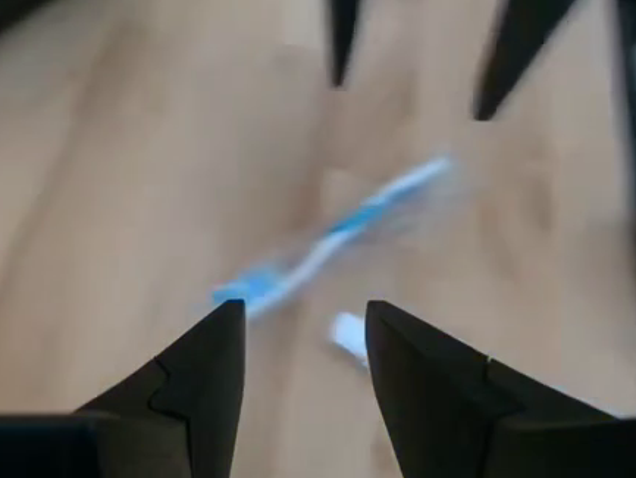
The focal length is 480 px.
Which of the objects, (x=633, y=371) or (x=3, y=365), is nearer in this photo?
(x=3, y=365)

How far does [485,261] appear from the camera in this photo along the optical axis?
0.274m

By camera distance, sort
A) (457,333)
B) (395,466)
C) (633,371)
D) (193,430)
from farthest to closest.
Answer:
(633,371) > (457,333) > (395,466) > (193,430)

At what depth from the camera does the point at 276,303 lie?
0.229 metres

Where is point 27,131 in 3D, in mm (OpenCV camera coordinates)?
(-148, -55, 226)

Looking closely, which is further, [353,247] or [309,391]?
[353,247]

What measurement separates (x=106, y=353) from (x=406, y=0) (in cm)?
29.8

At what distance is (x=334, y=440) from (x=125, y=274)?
122 mm

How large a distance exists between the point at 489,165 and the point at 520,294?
0.265 feet

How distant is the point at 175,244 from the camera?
22.7 cm

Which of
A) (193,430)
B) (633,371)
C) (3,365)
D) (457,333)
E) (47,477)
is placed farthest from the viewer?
(633,371)

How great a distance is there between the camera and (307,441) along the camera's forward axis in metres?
0.211

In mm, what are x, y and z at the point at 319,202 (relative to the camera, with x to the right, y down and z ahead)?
(0, -20, 258)

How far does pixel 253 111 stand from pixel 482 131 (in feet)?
0.475

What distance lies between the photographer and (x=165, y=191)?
235mm

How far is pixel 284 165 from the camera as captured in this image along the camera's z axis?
10.27 inches

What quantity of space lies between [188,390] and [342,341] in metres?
0.169

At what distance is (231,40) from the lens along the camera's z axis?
0.283m

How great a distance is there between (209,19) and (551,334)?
0.266 metres

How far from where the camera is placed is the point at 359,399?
22.5 cm

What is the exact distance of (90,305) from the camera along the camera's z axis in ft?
0.673

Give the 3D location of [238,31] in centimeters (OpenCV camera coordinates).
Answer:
(-4.9, -12.7, 28.7)

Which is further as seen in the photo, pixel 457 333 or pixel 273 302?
pixel 457 333
